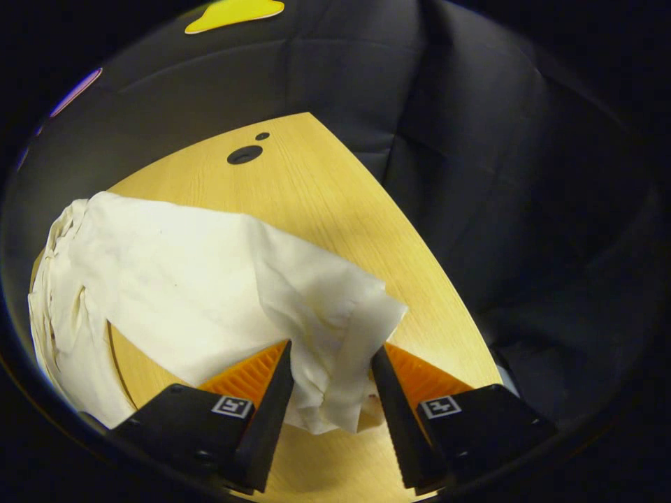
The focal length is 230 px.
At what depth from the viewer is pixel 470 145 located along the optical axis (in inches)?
13.53

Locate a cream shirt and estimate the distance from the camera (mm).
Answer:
[176, 279], 178 mm

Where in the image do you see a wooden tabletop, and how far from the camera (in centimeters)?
(330,209), 22.7 centimeters

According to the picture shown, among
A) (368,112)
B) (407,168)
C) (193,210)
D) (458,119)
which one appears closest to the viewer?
(193,210)

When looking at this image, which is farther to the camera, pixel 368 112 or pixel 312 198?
pixel 368 112

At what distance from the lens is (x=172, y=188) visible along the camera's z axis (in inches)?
10.64

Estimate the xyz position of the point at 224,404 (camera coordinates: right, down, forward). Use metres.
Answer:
(-0.043, 0.068, 0.060)

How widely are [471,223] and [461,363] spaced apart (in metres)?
0.418

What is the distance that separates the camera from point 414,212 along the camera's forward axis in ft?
1.848

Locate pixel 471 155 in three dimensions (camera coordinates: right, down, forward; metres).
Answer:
(0.276, -0.223, 0.356)

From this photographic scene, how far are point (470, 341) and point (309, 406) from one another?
5.41 inches

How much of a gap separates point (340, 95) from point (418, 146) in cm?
22.5

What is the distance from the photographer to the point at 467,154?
36.0 cm

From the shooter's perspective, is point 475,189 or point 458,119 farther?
point 475,189

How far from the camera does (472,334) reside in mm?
149

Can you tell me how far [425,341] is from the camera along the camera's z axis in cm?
15.0

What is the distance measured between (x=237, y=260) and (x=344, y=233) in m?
0.102

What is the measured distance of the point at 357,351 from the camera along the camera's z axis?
0.137 meters

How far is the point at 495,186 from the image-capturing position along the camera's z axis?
35.6 cm
